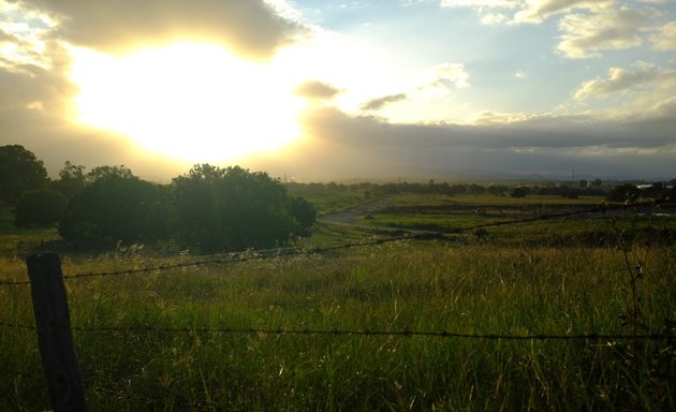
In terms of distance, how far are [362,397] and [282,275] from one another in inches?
323

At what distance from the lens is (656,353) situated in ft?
11.1

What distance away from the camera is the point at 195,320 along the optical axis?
232 inches

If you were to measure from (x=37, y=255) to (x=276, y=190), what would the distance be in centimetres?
4193

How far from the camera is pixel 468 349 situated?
4.00 metres

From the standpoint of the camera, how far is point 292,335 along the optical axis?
4.89 metres

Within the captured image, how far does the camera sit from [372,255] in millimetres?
11664

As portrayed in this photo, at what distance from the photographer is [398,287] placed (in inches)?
296

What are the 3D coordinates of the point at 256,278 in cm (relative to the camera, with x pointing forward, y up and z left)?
(1181, -177, 198)

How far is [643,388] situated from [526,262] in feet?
16.2

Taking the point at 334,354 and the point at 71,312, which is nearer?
the point at 334,354

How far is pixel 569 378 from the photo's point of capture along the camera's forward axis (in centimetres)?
348

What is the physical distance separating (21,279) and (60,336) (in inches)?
318

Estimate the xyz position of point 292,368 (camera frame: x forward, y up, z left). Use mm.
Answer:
(4348, -1462, 410)

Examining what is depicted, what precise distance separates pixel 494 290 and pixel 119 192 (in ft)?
180

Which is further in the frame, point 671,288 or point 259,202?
point 259,202

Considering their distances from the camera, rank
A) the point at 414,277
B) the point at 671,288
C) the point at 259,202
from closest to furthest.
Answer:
the point at 671,288, the point at 414,277, the point at 259,202

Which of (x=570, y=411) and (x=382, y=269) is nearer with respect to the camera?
(x=570, y=411)

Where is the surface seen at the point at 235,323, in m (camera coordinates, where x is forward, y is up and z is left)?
(5.85, -1.42, 1.24)

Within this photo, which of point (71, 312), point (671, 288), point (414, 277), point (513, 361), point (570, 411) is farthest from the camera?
point (414, 277)

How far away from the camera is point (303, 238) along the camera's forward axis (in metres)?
64.1

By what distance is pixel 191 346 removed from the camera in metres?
5.12

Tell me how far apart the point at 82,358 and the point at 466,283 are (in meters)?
4.90
